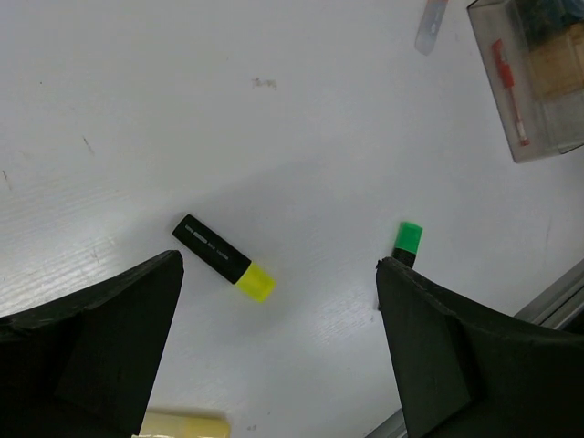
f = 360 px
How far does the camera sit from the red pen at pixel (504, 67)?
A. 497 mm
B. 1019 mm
A
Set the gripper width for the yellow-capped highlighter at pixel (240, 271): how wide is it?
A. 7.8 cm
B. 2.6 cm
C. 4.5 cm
B
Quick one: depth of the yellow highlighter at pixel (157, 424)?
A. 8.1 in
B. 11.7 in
B
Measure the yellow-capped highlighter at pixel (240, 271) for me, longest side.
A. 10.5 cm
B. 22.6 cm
A
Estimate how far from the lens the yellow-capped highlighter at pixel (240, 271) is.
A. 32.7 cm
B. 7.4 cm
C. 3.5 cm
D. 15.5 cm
A
